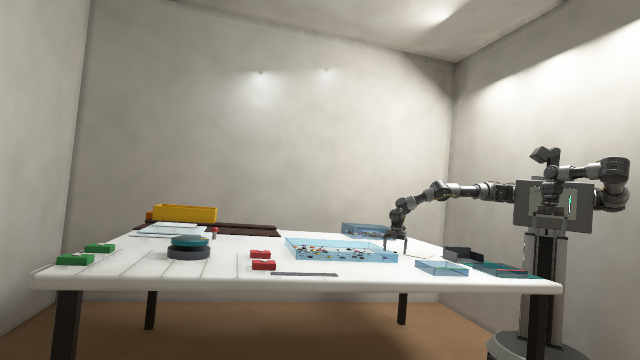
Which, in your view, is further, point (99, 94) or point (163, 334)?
point (99, 94)

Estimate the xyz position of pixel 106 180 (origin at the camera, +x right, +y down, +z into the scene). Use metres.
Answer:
(-1.738, 0.004, 2.606)

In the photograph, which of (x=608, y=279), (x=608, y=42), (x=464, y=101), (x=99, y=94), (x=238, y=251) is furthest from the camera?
(x=464, y=101)

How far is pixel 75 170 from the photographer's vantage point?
255.3 centimetres

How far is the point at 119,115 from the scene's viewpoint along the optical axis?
103.80 inches

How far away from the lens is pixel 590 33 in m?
2.111

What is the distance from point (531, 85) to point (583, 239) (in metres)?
1.217

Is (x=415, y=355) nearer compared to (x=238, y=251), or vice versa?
(x=238, y=251)

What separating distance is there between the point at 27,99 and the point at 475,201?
346.4cm

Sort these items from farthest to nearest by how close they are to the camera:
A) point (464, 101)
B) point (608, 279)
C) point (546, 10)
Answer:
point (464, 101)
point (546, 10)
point (608, 279)

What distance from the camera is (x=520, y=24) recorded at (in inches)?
103.78

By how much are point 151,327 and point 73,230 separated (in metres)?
1.075

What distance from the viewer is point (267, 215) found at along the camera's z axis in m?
2.926

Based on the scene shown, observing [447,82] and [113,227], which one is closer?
[113,227]

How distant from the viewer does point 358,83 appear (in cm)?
316.8

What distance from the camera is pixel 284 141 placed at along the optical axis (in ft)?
9.762

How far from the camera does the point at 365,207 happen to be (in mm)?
3168

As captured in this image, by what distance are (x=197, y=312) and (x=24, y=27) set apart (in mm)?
2194

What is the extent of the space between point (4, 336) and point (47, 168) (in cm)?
107.0

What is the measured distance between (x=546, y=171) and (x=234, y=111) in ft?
7.723

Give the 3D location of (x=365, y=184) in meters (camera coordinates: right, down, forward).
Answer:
(0.451, 0.045, 3.171)

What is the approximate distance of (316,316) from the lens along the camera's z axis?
268.1 centimetres

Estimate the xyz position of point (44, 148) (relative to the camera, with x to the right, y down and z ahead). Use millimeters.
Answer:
(-1876, -215, 2180)
